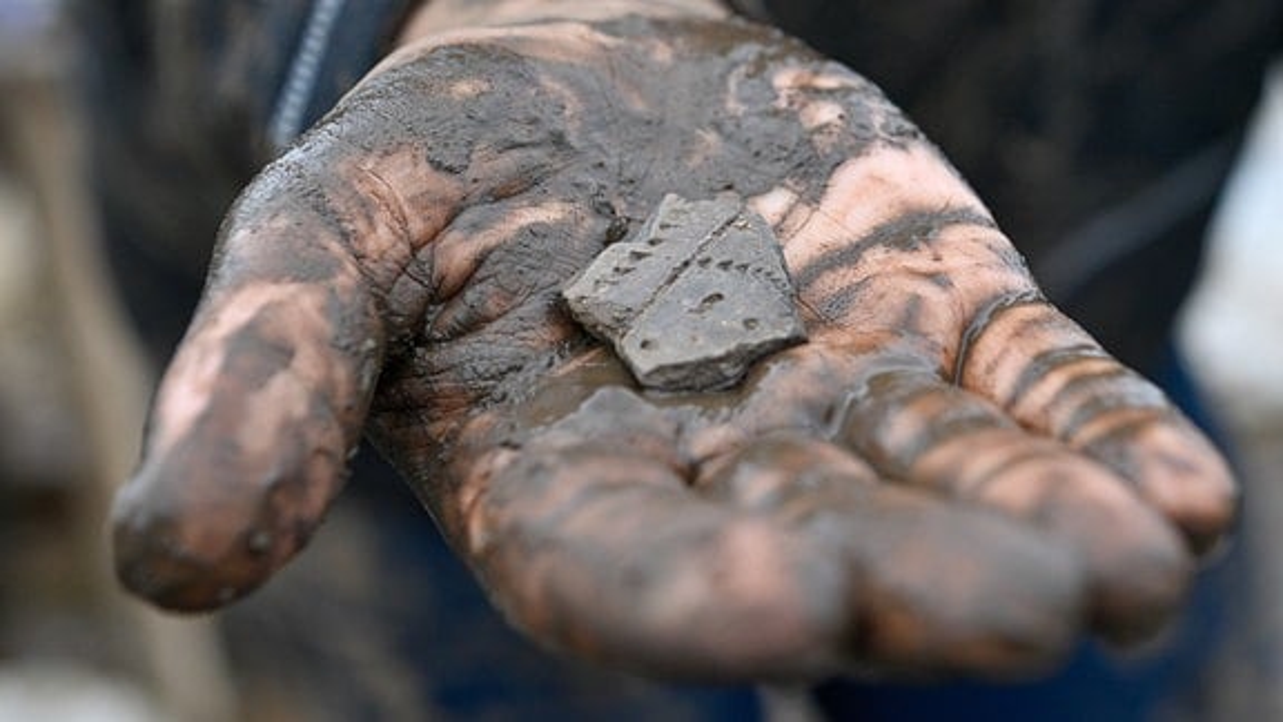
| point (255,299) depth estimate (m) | 0.358 |
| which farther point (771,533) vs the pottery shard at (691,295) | pottery shard at (691,295) |
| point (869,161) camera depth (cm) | 40.7 |
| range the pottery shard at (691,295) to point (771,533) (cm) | 7.6 |
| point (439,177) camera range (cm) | 38.7 |
